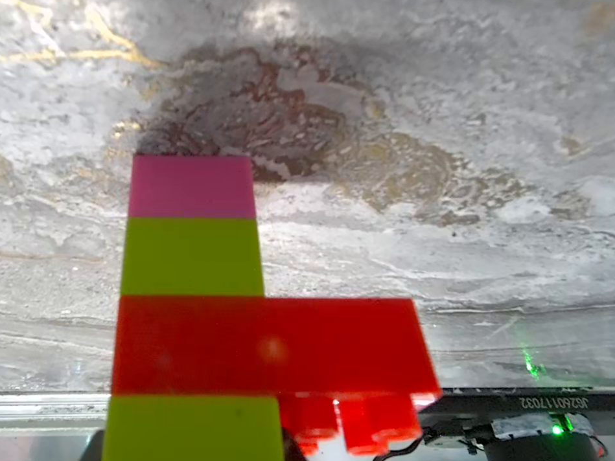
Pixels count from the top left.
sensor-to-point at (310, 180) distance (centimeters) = 12.2
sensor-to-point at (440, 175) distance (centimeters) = 13.0
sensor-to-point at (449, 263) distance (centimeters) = 17.4
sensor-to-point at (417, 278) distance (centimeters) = 18.0
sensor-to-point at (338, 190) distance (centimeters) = 12.7
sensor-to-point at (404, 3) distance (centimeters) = 8.5
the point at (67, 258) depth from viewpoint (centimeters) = 12.9
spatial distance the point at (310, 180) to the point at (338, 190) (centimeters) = 1.0
